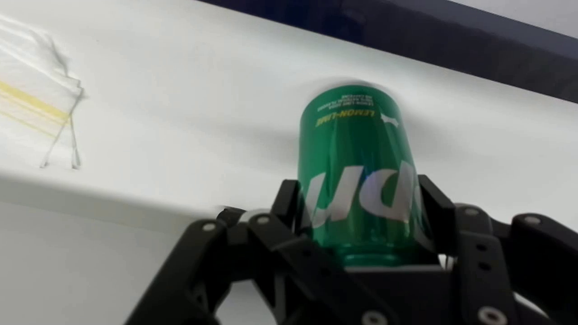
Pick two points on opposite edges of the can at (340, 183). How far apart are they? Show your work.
Physical span ≈ 5.2 cm
Edges: (300, 193), (414, 167)
Span in pixels = √((414 − 300)² + (193 − 167)²) = 117 px
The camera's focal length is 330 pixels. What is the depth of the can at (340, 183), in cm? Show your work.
Depth = focal length × physical span ÷ span in pixels = 330 × 5.2 ÷ 117 = 14.7 cm
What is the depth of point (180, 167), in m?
0.281
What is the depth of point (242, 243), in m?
0.113
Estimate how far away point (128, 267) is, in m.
0.370
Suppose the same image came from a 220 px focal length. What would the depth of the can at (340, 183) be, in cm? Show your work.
Depth = focal length × physical span ÷ span in pixels = 220 × 5.2 ÷ 117 = 9.8 cm
